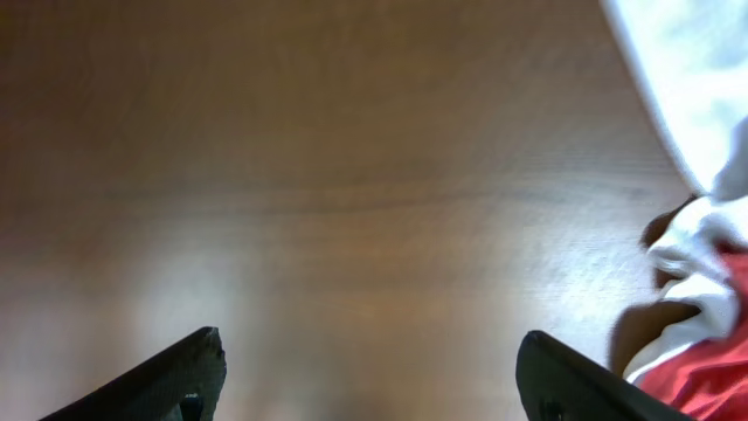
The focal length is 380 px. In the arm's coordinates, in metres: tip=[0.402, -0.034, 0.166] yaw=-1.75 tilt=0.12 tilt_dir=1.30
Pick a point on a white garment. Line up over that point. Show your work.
White garment: pixel (681, 35)
Where the gripper would land: (404, 155)
Error right in the picture: about 0.145 m
Error up in the picture: about 0.074 m
Picture right, in the arm's axes = (cos(yaw), sin(yaw)) = (cos(-1.75), sin(-1.75)) = (-0.178, -0.984)
Picture up, in the arm's axes = (-sin(yaw), cos(yaw)) = (0.984, -0.178)
Move = error right * picture right + error up * picture up = 0.145 * (-0.178, -0.984) + 0.074 * (0.984, -0.178) = (0.047, -0.156) m
Goal = tip + move = (0.402, -0.034) + (0.047, -0.156) = (0.449, -0.190) m
Length of the move = sqrt(0.047^2 + (-0.156)^2) = 0.163 m
Already lined up (within 0.02 m)? 0.163 >= 0.02, so no
